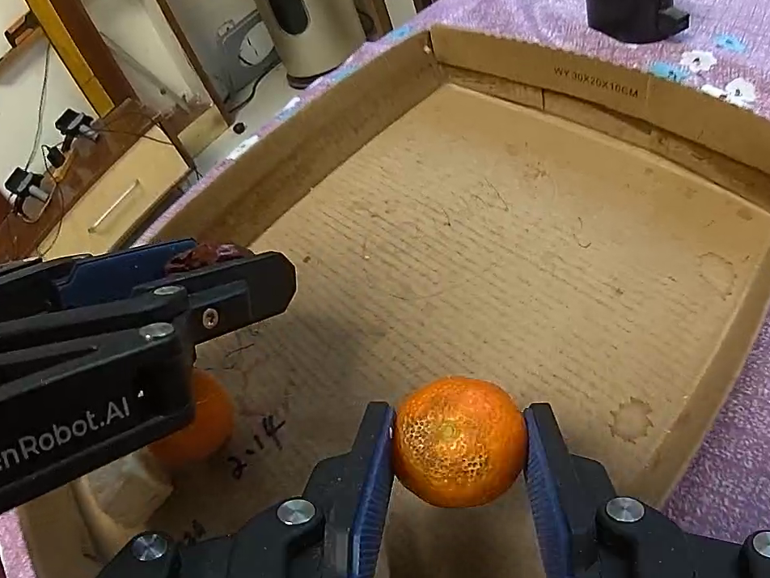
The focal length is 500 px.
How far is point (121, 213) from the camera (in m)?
1.382
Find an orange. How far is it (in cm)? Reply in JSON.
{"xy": [458, 434], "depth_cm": 10.3}
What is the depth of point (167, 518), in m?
0.149
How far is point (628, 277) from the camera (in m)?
0.172
